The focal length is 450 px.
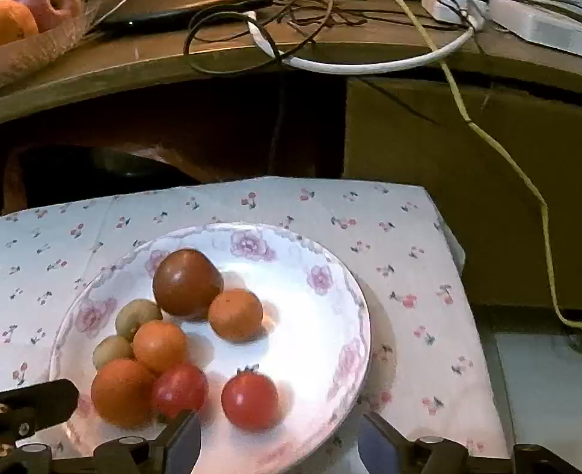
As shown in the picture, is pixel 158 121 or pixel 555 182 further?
pixel 158 121

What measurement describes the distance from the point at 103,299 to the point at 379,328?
17.3 cm

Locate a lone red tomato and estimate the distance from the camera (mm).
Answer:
(251, 402), 199 mm

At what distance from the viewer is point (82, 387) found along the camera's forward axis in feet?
0.719

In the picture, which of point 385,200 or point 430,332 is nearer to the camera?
point 430,332

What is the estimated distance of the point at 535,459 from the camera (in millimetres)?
74

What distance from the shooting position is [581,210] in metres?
0.359

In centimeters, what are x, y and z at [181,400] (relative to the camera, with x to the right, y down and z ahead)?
(-5.4, 7.9, 20.3)

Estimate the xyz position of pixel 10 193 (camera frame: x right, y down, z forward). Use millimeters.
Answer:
(-303, -59, 417)

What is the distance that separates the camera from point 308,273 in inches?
10.62

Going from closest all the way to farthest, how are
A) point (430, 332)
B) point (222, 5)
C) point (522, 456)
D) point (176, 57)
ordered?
point (522, 456)
point (430, 332)
point (176, 57)
point (222, 5)

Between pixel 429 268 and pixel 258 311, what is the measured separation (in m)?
0.125

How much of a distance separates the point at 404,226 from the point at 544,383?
0.374 meters

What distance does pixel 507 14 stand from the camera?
0.406 meters

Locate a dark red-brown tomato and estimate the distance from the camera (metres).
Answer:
[186,283], 0.248 metres

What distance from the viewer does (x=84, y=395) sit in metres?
0.215

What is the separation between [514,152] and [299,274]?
0.712 ft

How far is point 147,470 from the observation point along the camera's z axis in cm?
8.3

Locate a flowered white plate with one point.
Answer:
(308, 322)

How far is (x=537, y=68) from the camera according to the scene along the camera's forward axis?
0.310 m
